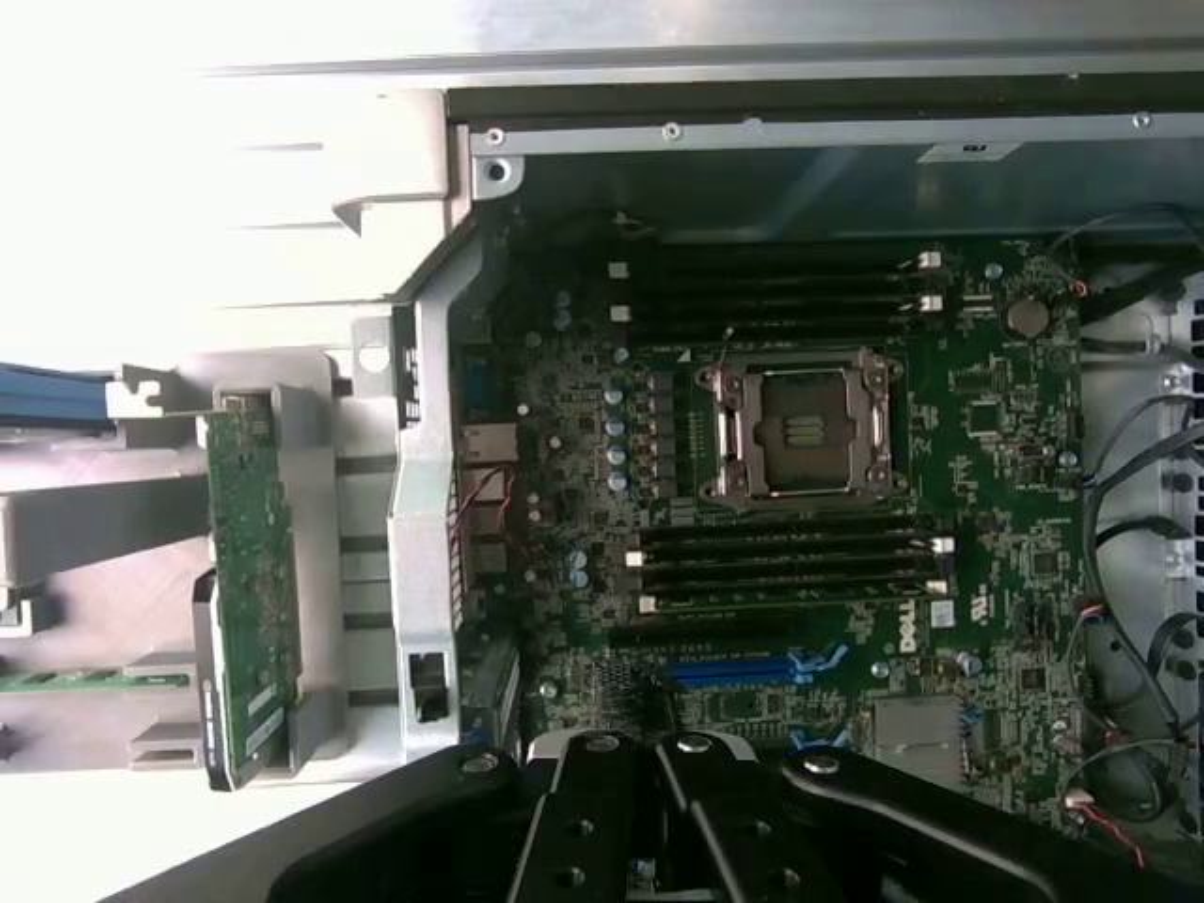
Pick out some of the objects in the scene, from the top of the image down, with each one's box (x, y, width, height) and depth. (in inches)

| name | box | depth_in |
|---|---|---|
| green circuit board | [467, 241, 617, 581] | 14.1 |
| black cable | [1080, 252, 124, 73] | 14.8 |
| black cable | [1080, 337, 69, 19] | 14.8 |
| blue plastic part | [0, 365, 109, 62] | 11.0 |
| green motherboard | [194, 393, 107, 397] | 12.2 |
| black cable | [1095, 515, 98, 34] | 14.9 |
| blue plastic part | [668, 645, 180, 44] | 14.1 |
| green circuit board | [0, 668, 190, 26] | 13.7 |

